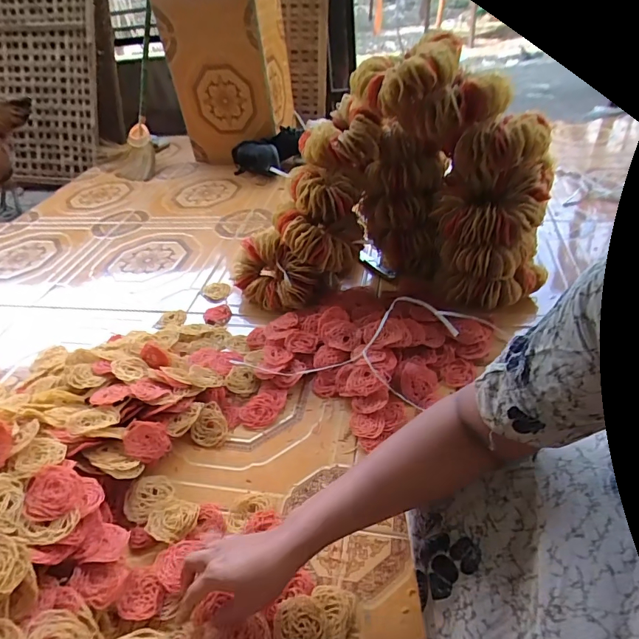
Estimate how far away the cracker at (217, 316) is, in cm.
90.1
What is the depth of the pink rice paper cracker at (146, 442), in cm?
62.0
